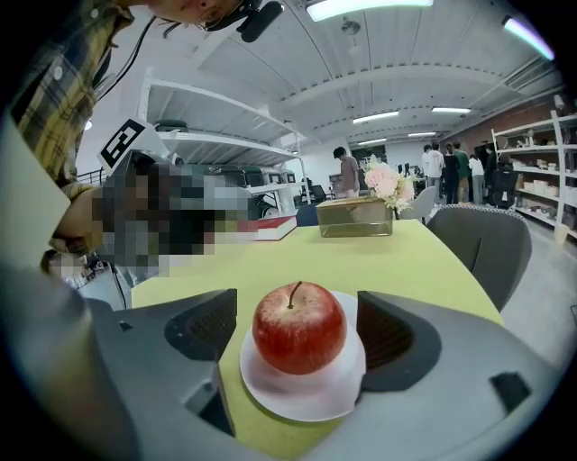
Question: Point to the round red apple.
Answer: (298, 327)

